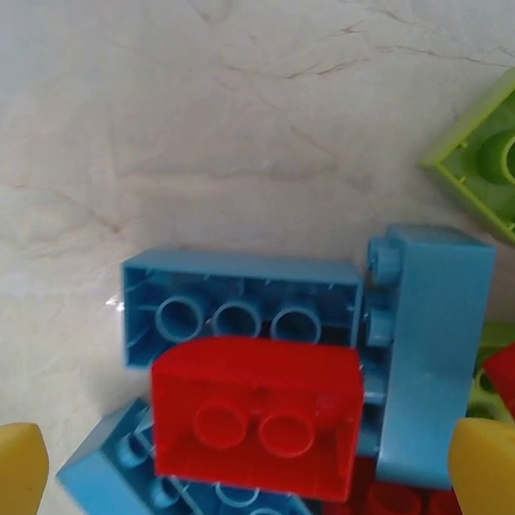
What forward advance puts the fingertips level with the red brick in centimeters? Estimated 1.5 centimeters.
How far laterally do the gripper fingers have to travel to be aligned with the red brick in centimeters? Probably 0.3 centimeters to the right.
